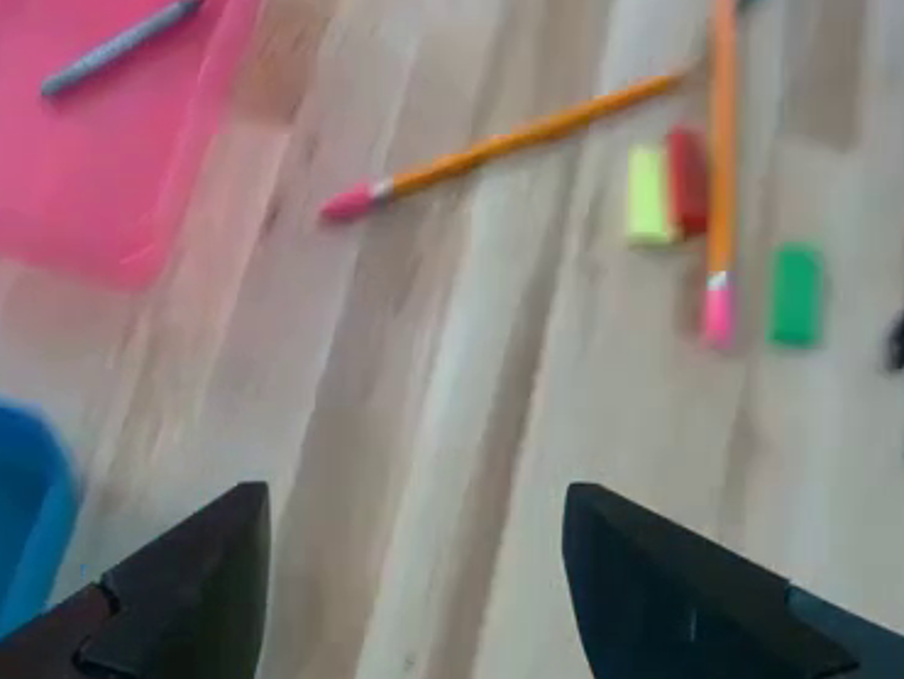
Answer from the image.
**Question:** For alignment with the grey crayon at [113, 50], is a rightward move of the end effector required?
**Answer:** nope

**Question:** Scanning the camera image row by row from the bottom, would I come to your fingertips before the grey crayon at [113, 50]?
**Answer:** yep

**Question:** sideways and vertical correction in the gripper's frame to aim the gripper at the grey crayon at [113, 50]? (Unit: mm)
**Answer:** left: 121mm, then up: 77mm

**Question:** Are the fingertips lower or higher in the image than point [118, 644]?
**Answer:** higher

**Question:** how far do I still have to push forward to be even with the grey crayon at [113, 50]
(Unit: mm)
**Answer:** 285mm

